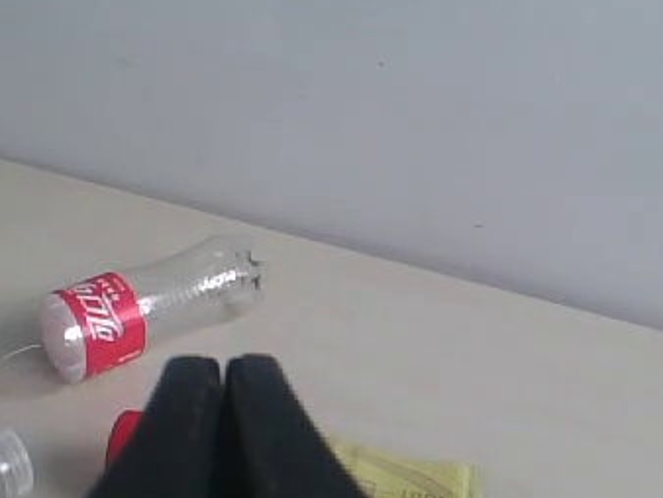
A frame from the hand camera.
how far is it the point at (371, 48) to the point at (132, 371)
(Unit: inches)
Estimated: 11.9 inches.
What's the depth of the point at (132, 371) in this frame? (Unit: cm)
About 64.9 centimeters from the camera.
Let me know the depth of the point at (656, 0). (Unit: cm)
66.1 centimeters.
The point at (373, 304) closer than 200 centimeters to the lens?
Yes
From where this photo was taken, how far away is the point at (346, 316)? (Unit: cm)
Somewhere near 73.2 centimeters.
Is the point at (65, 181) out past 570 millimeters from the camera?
Yes
